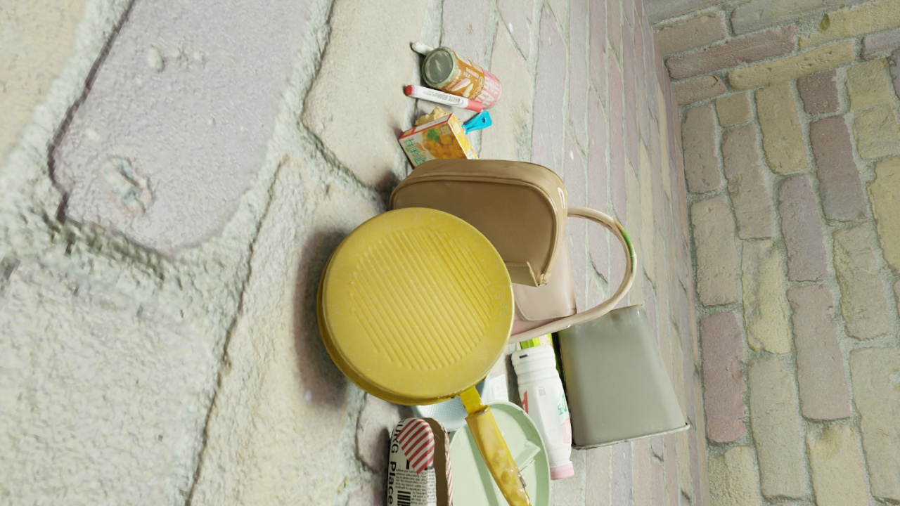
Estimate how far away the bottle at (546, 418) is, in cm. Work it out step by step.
Opposite edges: (531, 346), (560, 479)
Real span ≈ 20.8 cm
Apparent span = sqrt((560 - 531)^2 + (479 - 346)^2) = 136 px
Focal length ≈ 650 px
Depth = focal length * real span / apparent span = 650 * 20.8 / 136 = 99.4 cm
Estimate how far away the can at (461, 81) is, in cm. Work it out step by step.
Opposite edges: (423, 60), (500, 92)
Real span ≈ 12.2 cm
Apparent span = sqrt((500 - 423)^2 + (92 - 60)^2) = 83 px
Depth = focal length * real span / apparent span = 650 * 12.2 / 83 = 95.5 cm
